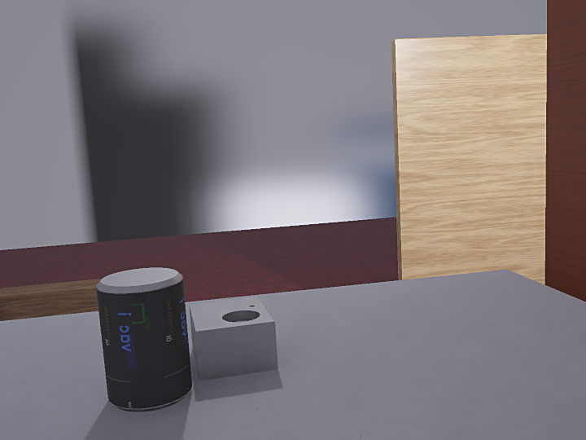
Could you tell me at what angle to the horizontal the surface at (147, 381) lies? 90 deg
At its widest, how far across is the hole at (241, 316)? 4 centimeters
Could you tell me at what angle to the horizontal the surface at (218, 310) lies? 0 deg
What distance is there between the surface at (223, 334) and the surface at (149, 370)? 9 centimeters
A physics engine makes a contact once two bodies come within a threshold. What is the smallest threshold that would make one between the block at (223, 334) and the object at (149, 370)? 1 centimeter
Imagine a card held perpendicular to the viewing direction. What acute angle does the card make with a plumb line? 9 deg
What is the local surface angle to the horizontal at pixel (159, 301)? 90 deg
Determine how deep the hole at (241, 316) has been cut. 1 centimeter
